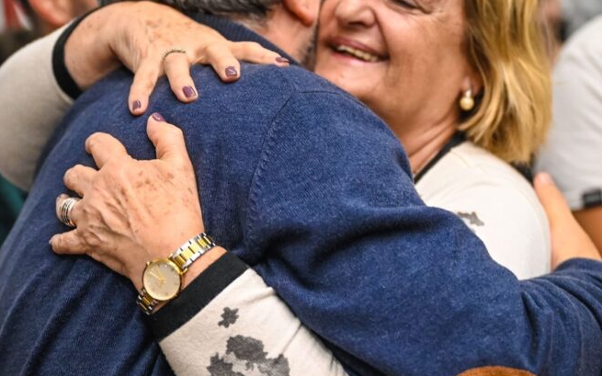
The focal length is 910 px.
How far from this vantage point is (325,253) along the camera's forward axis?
107cm

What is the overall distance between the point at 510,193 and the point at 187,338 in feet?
1.95

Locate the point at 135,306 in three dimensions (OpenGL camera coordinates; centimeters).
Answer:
(-21, -15, -117)

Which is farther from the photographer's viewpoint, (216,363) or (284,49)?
(284,49)

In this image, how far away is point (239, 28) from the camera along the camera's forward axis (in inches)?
52.5

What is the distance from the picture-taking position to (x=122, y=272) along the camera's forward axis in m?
1.16

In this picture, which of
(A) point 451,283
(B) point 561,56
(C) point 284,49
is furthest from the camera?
(B) point 561,56

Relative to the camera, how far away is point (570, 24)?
12.3ft

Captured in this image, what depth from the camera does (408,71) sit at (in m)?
1.63

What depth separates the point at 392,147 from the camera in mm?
1177

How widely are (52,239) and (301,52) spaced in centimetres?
52

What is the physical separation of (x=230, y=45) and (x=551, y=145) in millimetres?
977

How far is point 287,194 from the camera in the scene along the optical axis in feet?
3.54

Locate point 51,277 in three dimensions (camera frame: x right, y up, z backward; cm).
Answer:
(-34, -12, -123)

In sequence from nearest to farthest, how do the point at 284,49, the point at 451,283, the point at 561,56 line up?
the point at 451,283 < the point at 284,49 < the point at 561,56

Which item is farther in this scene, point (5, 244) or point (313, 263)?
point (5, 244)

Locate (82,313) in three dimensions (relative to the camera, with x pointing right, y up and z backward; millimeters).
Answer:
(-283, -162, -1183)

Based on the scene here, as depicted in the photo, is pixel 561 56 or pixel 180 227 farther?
pixel 561 56

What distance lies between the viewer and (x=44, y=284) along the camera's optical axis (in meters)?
1.23

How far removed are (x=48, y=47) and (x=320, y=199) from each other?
2.30ft

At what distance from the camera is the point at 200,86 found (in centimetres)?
121

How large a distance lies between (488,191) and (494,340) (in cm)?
40

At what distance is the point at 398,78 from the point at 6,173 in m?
0.75
